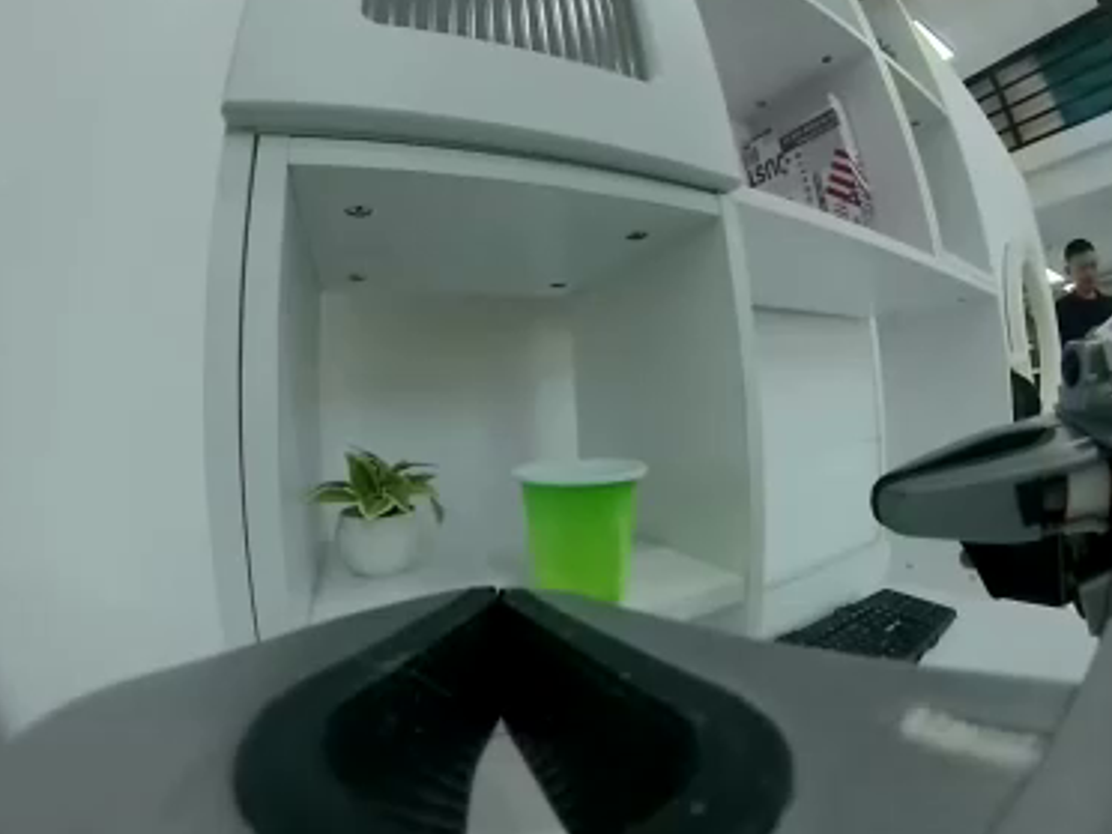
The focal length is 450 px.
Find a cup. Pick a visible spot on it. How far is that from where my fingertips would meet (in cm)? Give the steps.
Where the fingertips would meet: pixel (523, 572), depth ≈ 11.0 cm
Cup: pixel (578, 527), depth ≈ 21.2 cm
Forward = object depth - fingertip depth = 21.2 - 11.0 = 10.2 cm
Right of the fingertips ≈ 3.4 cm
Down from the fingertips ≈ 2.6 cm
Distance = sqrt(forward^2 + right^2 + down^2) = sqrt(10.2^2 + 3.4^2 + 2.6^2) = 11.1 cm
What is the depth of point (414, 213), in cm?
24.9
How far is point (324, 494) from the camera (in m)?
0.271
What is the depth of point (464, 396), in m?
0.491
